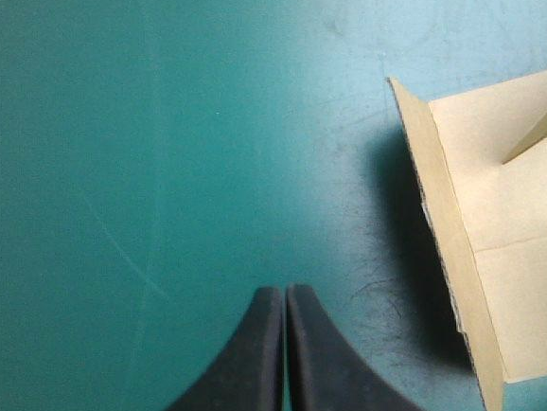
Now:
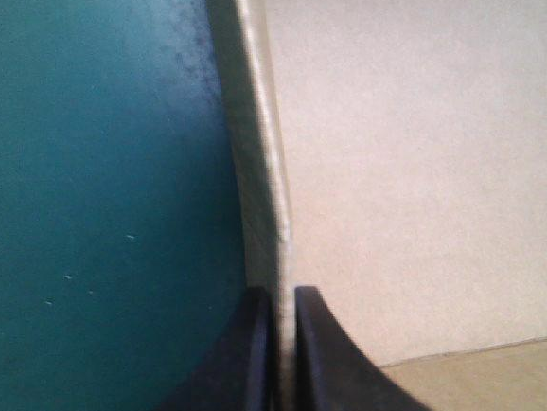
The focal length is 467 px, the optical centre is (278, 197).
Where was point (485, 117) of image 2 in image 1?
out of view
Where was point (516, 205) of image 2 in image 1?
out of view
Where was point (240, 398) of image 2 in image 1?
on the gripper
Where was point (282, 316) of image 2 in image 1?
moved
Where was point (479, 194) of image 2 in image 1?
out of view
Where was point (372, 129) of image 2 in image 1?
out of view
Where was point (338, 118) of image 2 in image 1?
out of view
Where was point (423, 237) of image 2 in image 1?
out of view
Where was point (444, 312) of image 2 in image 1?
out of view
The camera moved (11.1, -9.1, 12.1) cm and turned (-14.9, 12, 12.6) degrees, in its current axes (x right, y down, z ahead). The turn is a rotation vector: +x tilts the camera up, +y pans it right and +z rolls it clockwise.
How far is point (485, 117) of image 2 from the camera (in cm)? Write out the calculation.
Same point in image 1: out of view, so can't triangulate
Depth by eye ≈ 19.6 cm
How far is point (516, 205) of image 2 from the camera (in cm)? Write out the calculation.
Same point in image 1: out of view, so can't triangulate
Depth by eye ≈ 20.7 cm
